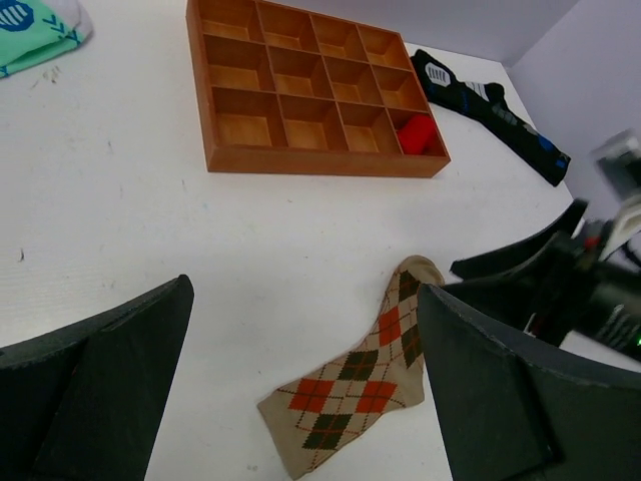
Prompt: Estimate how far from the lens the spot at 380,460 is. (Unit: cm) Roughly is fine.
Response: About 40 centimetres.

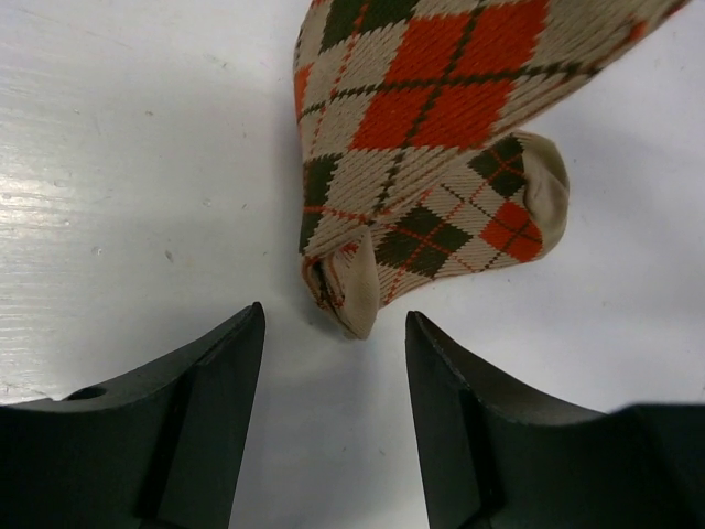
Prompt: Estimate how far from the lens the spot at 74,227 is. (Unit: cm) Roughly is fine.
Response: About 14 centimetres.

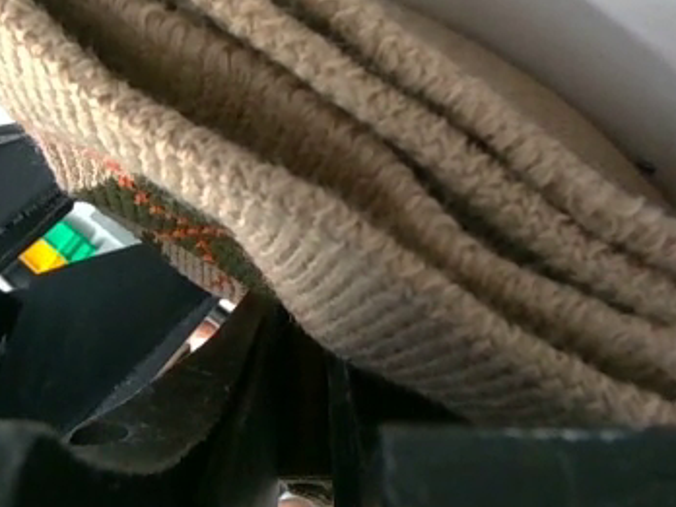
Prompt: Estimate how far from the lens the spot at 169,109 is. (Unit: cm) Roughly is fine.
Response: About 7 centimetres.

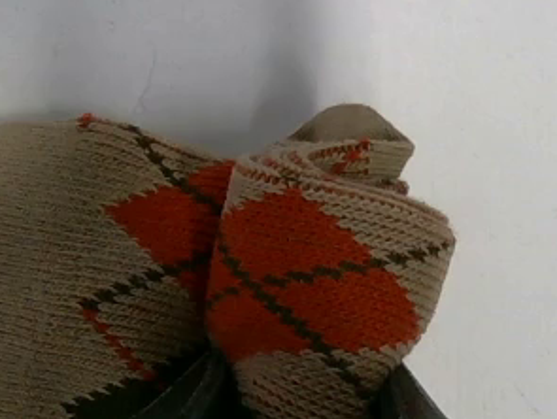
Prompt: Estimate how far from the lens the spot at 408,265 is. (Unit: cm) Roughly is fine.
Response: About 12 centimetres.

